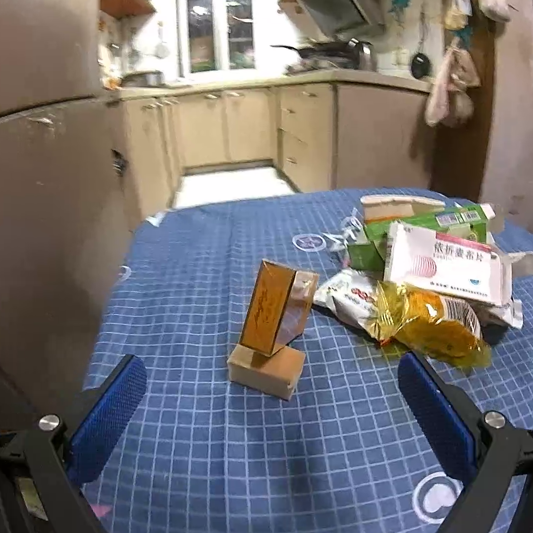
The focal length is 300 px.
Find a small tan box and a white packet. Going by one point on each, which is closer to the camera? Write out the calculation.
Small tan box: pixel (265, 371), depth ≈ 20.1 cm
White packet: pixel (345, 294), depth ≈ 27.5 cm
Depths: 20.1 < 27.5
Closer to the camera: small tan box
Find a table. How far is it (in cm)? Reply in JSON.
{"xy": [270, 491], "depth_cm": 15.3}
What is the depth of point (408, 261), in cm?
25.0
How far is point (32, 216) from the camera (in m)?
0.34
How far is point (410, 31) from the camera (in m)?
1.08
